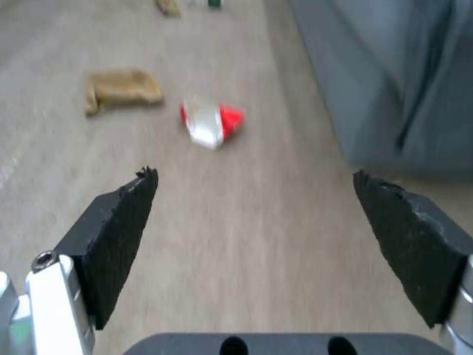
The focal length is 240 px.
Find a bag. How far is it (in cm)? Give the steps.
Location: (120, 88)
Endpoints: (85, 95), (156, 82)
Size in the image = sqrt((156 - 85)**2 + (95 - 82)**2) = 72 px
Real size ~ 16.3 cm
Depth = focal length * real size / size in the image = 240 * 16.3 / 72 = 54.3 cm
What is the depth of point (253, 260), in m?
0.407
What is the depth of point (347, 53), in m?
0.548
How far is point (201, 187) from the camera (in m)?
0.481
